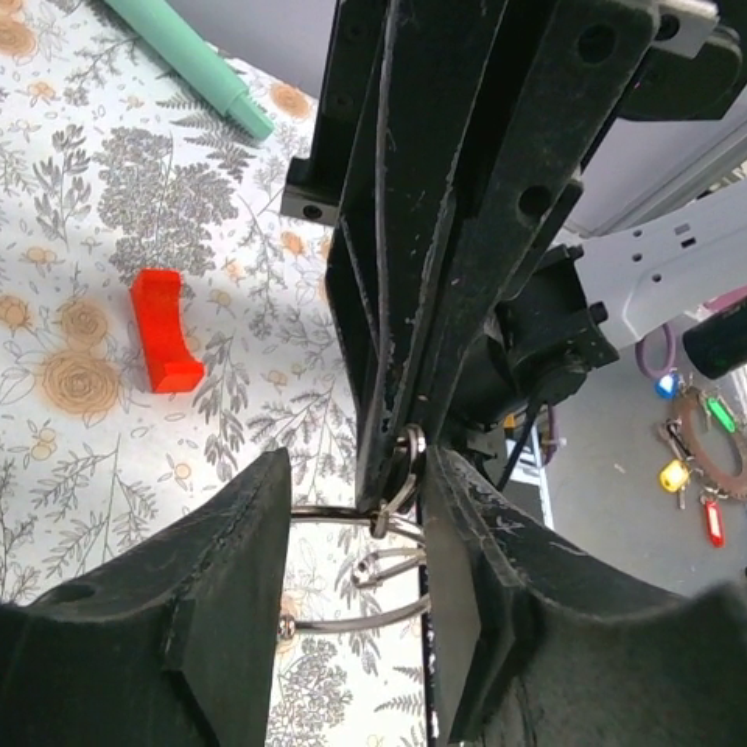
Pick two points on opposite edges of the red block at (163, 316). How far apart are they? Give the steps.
True size ≈ 7.9 cm
Edges: (153, 269), (180, 391)
Size in pixels = √((180 - 153)² + (391 - 269)²) = 125 px
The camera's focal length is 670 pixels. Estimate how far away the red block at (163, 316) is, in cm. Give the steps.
Distance = focal length · true size / size in pixels = 670 · 7.9 / 125 = 42.3 cm
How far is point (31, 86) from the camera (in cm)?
46.5
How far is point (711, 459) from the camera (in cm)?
71.4
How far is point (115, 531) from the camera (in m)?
0.355
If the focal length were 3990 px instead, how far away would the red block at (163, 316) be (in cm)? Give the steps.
Distance = focal length · true size / size in pixels = 3990 · 7.9 / 125 = 252.2 cm
